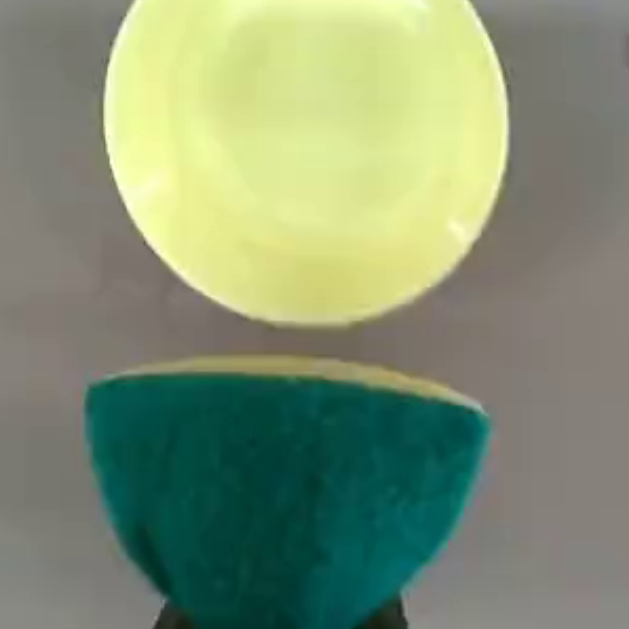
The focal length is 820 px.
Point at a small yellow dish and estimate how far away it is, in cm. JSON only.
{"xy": [309, 102], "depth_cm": 27.4}
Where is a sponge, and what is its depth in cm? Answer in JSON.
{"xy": [279, 488], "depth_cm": 12.1}
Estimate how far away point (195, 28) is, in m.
0.255
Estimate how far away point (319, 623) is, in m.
0.122
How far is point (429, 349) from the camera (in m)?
0.319
